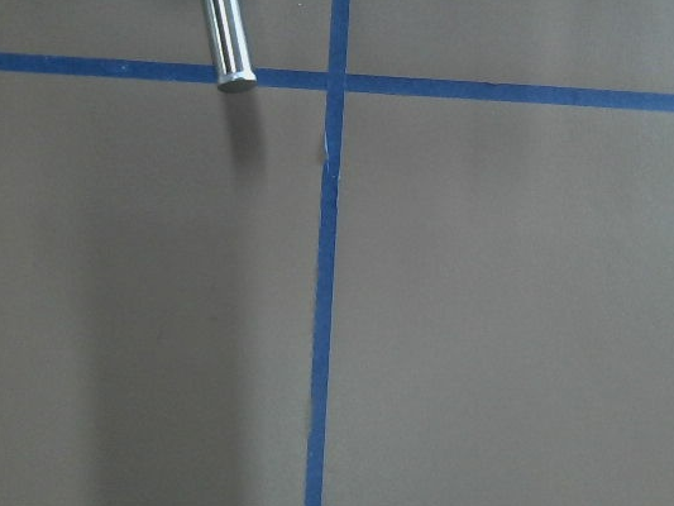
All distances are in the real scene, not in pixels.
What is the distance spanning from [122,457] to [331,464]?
0.122 meters

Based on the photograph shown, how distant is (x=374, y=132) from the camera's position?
33.2cm

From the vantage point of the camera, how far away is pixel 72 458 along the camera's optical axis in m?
0.348

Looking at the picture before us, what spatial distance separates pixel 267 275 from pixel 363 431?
108mm

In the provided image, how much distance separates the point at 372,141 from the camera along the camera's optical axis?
332 mm

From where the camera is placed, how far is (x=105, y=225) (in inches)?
13.27

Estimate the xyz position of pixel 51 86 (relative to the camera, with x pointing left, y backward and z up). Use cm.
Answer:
(16.0, -33.1, 9.3)

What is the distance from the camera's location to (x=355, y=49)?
328 millimetres

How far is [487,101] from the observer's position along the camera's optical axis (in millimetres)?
331

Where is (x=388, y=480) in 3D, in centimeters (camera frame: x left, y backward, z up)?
(-3.1, -34.8, -13.4)

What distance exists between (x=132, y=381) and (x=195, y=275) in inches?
2.82

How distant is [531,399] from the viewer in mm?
344

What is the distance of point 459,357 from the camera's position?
34.2cm

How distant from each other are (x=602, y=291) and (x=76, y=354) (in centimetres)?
30.7

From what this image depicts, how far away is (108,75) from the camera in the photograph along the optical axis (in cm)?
33.0

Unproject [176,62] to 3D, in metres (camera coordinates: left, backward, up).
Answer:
(0.090, -0.330, 0.107)

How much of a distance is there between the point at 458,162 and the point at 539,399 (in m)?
0.148

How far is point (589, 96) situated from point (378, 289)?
16.5 cm

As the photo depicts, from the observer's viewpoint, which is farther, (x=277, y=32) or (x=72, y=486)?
(x=72, y=486)
